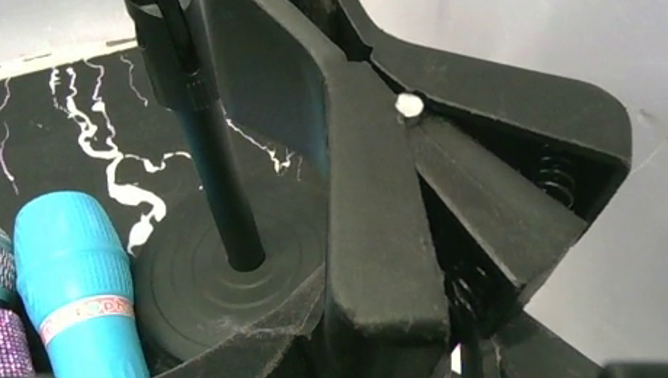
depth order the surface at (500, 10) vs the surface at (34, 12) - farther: surface at (34, 12)
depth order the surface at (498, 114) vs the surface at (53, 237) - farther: surface at (53, 237)
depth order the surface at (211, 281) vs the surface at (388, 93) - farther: surface at (211, 281)
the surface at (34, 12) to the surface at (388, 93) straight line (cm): 38.9
